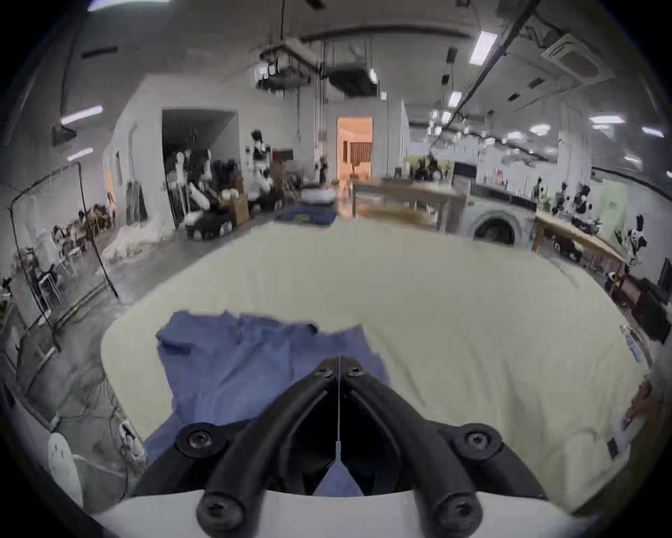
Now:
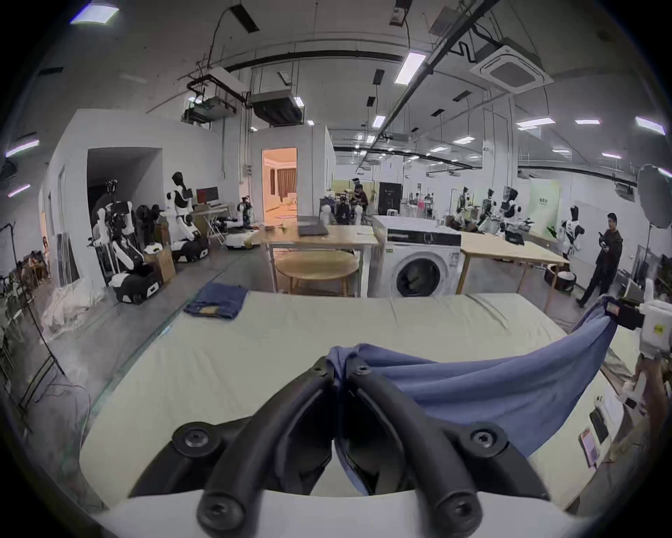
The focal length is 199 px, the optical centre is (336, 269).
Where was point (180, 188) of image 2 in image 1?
[258, 144]
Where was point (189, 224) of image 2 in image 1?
[266, 177]
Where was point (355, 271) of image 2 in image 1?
[433, 228]
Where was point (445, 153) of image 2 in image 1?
[520, 142]
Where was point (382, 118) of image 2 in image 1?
[458, 96]
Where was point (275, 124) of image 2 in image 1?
[350, 94]
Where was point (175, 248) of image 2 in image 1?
[250, 198]
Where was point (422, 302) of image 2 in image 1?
[502, 247]
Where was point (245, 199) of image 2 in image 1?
[322, 158]
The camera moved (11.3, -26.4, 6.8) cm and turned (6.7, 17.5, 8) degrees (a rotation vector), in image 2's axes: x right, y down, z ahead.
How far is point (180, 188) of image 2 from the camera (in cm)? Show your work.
In image 1: (258, 144)
Lens distortion: too large to triangulate
Depth ≈ 246.0 cm
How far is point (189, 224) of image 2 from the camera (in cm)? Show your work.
In image 1: (266, 177)
Lens distortion: too large to triangulate
Depth ≈ 276.7 cm
